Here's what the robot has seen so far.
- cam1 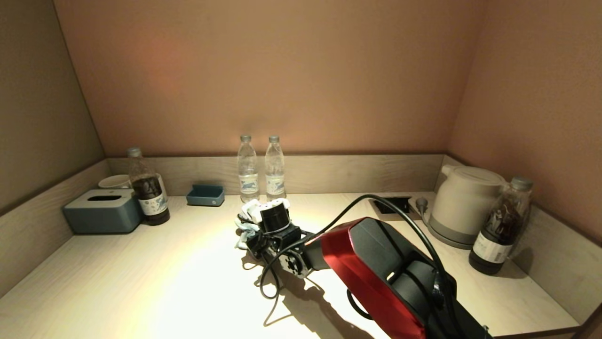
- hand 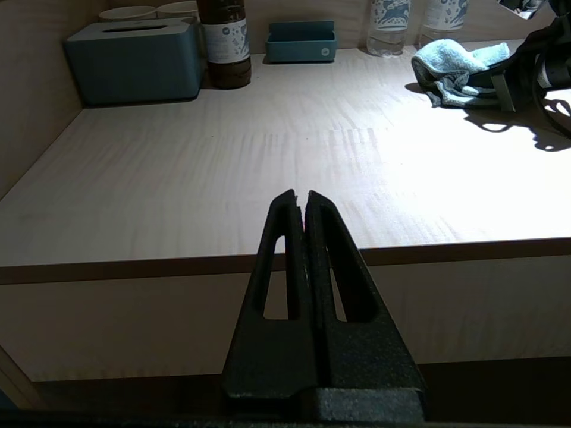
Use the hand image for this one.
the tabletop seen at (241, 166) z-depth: 39 cm
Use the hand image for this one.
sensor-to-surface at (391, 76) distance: 59 cm
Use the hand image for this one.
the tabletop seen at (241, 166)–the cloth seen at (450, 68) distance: 32 cm
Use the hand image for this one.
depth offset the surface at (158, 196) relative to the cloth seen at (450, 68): -15 cm
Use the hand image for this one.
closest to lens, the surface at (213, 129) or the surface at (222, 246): the surface at (222, 246)
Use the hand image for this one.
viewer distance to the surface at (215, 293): 31 cm
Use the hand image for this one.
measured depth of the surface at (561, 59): 42 cm
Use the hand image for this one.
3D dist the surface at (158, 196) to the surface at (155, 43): 23 cm
